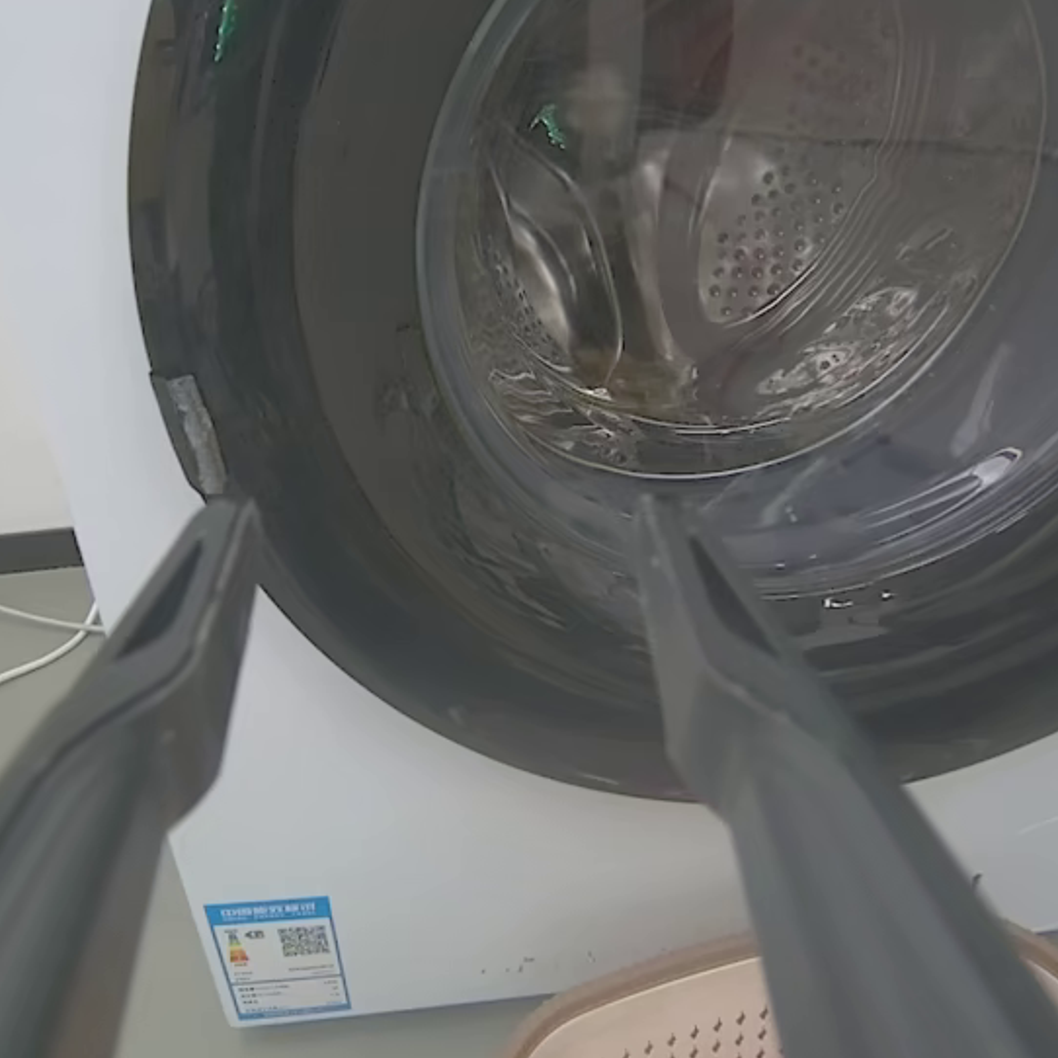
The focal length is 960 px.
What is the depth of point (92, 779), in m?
0.075
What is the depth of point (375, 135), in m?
0.326
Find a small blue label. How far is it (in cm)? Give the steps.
Position in the image: (278, 945)
Opposite edges: (220, 964), (339, 952)
Size in the image = √((339 - 220)² + (964 - 952)²) = 120 px
Physical size ≈ 7.1 cm
Distance from the camera = focal length · physical size / size in the image = 960 · 7.1 / 120 = 56.8 cm
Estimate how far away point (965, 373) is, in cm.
43.7
